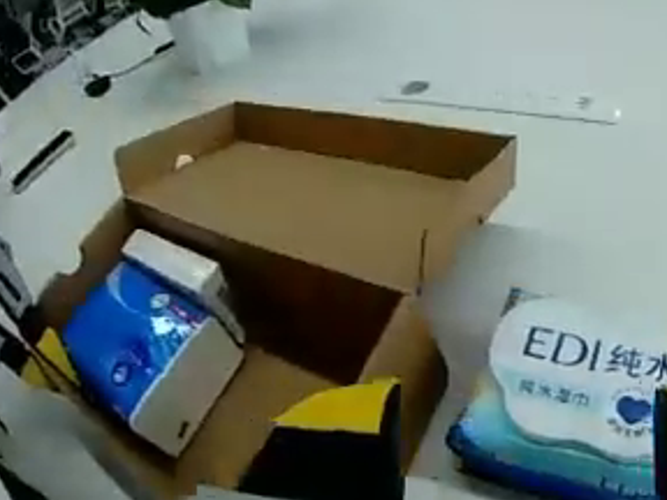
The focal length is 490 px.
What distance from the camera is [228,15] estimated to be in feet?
2.526

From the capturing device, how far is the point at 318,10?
3.079 ft

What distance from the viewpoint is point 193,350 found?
310 mm

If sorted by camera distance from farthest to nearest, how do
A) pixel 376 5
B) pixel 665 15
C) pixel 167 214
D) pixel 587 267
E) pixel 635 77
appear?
pixel 376 5
pixel 665 15
pixel 635 77
pixel 167 214
pixel 587 267

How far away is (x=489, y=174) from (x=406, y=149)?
111 mm

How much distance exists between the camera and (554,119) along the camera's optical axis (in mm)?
442

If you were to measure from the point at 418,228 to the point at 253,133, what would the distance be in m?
0.240

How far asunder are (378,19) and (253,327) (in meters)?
0.641

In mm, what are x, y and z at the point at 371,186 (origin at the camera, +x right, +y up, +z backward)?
(29, 48, -369)

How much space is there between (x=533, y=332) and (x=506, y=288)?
10.7 cm

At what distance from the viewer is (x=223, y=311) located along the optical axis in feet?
1.122

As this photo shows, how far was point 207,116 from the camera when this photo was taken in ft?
1.492

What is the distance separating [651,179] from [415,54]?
1.320 ft

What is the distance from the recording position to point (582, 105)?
1.461 feet

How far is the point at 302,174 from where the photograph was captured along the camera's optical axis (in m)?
0.399

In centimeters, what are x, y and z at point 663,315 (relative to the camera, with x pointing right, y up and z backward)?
(20.5, -5.0, -26.0)

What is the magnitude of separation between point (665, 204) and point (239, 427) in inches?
14.19

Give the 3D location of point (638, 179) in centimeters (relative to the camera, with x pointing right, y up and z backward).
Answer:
(25.2, 5.6, -34.8)

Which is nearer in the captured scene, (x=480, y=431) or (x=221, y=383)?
(x=480, y=431)

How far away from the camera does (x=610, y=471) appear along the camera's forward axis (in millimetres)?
173

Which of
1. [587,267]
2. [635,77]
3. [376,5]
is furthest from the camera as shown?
[376,5]

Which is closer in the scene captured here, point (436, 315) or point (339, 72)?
point (436, 315)
